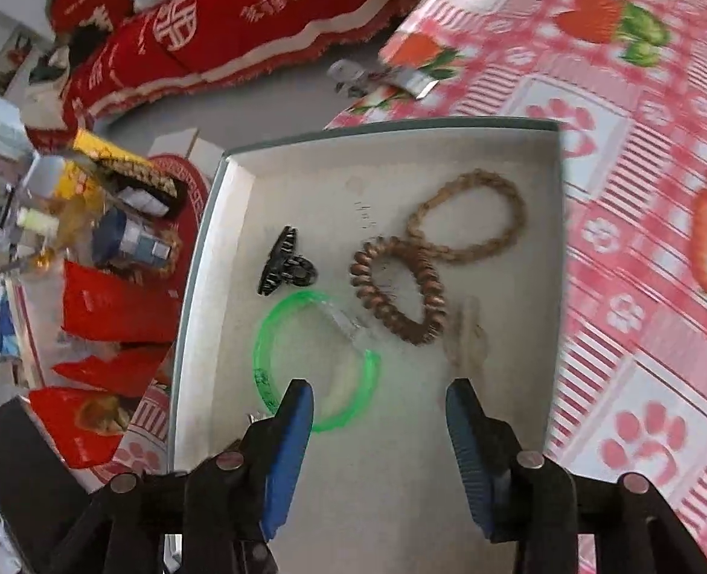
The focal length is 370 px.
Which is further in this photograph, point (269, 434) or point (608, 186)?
point (608, 186)

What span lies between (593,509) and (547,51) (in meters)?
0.254

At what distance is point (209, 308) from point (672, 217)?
11.08 inches

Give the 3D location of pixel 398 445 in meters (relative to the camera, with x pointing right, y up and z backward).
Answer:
(0.022, -0.079, -0.173)

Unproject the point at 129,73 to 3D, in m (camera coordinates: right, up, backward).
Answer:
(-0.938, 0.878, -1.140)

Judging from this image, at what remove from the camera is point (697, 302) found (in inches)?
4.84

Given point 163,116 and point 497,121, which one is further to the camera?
point 163,116

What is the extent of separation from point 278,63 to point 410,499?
48.00 inches

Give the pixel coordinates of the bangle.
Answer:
(266, 344)

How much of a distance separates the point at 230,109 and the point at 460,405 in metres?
1.382

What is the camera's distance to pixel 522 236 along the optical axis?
6.58 inches

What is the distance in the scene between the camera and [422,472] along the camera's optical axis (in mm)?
164

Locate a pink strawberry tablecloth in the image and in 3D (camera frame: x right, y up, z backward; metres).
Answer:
[689,247], at (0.168, 0.022, -0.129)

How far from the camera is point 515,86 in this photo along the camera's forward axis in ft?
0.629

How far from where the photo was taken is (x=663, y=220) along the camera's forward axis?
0.138m

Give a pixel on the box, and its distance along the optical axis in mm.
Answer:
[206, 223], 228 mm

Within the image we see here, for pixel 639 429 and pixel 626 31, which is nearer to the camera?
pixel 639 429

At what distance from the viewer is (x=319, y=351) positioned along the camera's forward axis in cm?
20.3

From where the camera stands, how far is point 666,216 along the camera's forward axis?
13.8 cm

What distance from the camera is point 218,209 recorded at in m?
0.235
